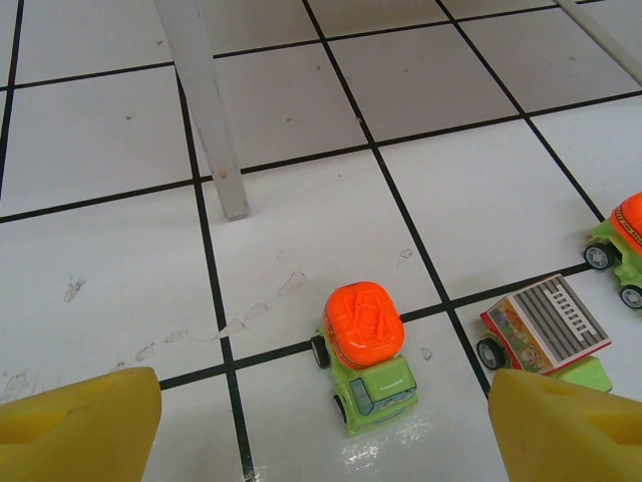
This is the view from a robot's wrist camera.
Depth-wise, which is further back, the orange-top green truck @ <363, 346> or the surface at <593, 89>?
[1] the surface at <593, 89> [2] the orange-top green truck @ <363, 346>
[1]
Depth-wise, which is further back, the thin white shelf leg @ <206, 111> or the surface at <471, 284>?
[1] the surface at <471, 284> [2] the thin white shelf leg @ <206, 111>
[1]
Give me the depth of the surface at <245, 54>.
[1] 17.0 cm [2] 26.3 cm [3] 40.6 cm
[2]
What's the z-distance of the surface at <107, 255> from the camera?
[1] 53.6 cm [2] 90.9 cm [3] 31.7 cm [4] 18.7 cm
[4]
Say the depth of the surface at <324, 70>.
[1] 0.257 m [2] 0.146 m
[1]
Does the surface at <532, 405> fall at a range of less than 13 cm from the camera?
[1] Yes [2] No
[1]
